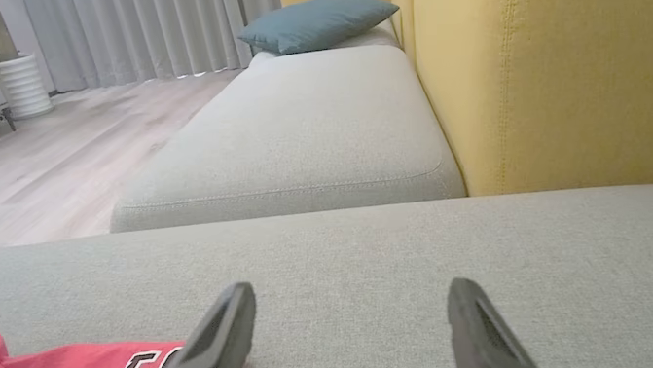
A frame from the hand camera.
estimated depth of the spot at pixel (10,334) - 39.3cm.
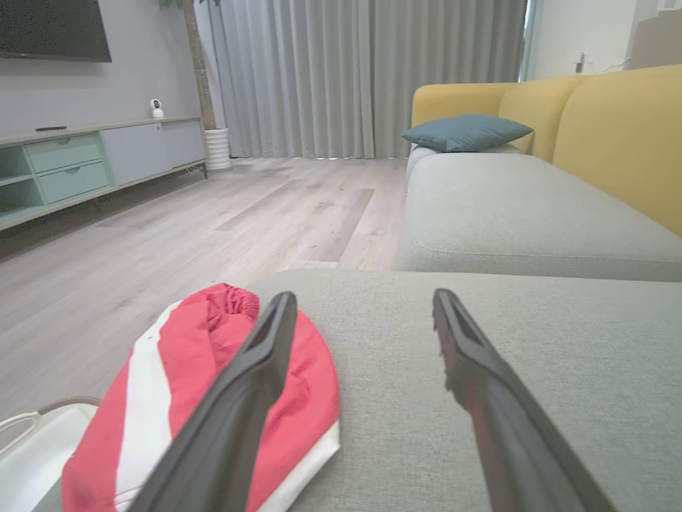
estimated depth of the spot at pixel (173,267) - 143.3cm.
